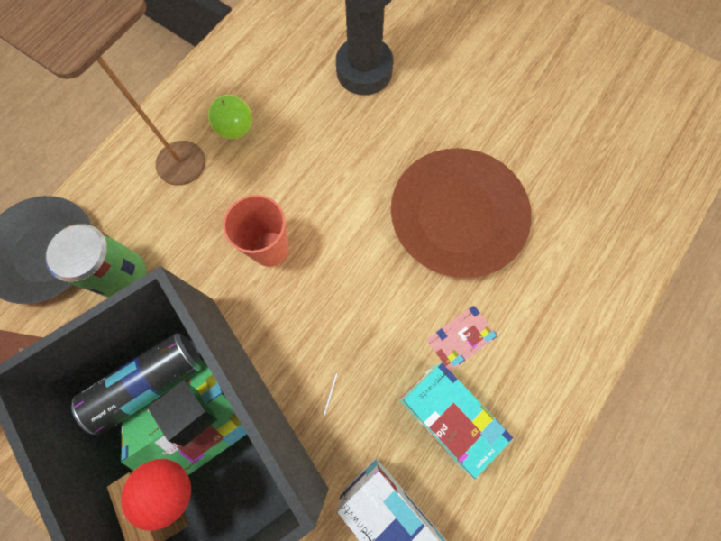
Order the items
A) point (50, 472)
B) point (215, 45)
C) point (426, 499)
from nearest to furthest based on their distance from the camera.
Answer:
point (50, 472)
point (426, 499)
point (215, 45)

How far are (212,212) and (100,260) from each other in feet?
0.584

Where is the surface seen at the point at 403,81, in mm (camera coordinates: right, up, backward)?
(71, 314, -724)

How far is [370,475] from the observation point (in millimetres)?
485

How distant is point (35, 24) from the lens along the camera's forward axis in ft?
1.301

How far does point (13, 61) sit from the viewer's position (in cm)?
186.7

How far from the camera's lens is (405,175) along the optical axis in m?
0.652

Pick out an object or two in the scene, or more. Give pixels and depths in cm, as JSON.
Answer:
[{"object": "cube", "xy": [181, 414], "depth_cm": 45.0}, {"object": "can", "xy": [135, 384], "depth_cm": 48.6}, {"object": "card", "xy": [461, 338], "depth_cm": 60.8}, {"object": "plate", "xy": [30, 245], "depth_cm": 64.3}]

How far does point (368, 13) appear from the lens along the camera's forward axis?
0.584 metres

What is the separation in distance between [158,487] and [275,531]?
0.436 feet

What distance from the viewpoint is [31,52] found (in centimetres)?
38.8

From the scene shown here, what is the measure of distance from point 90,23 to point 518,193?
0.552m

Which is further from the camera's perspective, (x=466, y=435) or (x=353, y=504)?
(x=466, y=435)

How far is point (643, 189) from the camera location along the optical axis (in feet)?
2.197

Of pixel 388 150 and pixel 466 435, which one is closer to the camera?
pixel 466 435

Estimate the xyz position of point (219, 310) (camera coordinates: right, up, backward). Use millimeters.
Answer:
(-199, -57, -616)

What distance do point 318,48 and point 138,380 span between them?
0.590 m

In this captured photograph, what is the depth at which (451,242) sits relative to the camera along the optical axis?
0.643 metres
